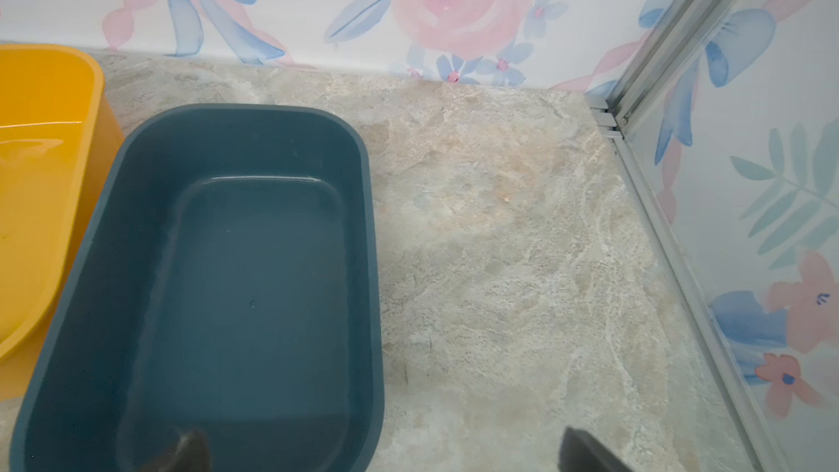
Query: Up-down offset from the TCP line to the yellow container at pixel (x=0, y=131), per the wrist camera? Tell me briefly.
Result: Estimate: 23 mm up.
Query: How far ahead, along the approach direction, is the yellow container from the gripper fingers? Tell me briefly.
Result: 258 mm along the approach axis.
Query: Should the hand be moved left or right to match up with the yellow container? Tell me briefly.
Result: Should be left.
